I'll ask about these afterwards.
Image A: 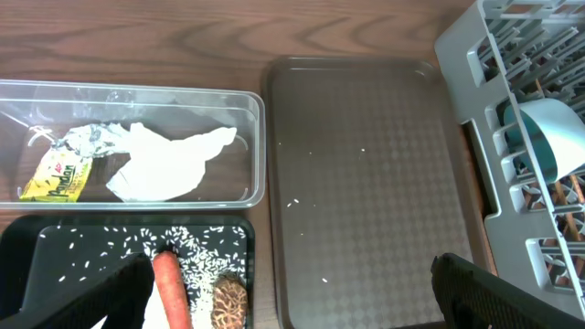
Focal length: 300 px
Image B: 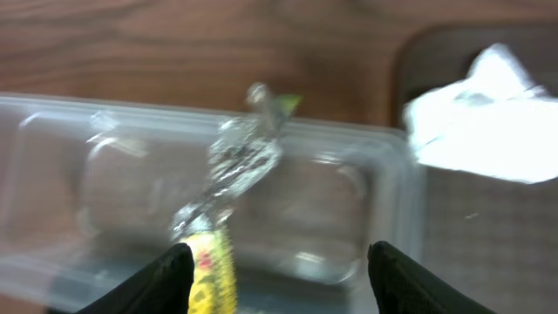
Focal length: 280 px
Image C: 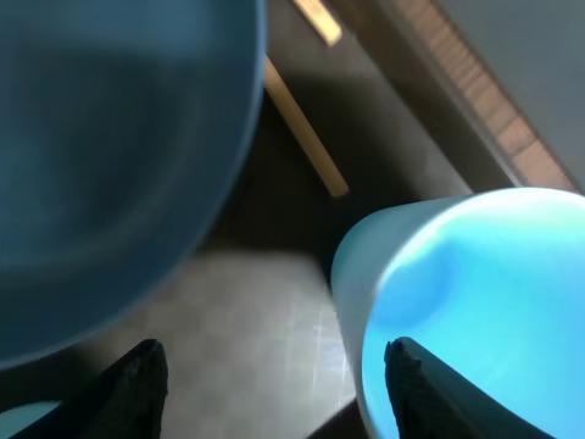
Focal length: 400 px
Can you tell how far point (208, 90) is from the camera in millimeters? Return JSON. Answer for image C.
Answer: {"result_mm": 142}
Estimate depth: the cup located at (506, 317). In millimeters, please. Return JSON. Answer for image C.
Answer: {"result_mm": 138}
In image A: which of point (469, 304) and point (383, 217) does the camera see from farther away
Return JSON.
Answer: {"result": "point (383, 217)"}
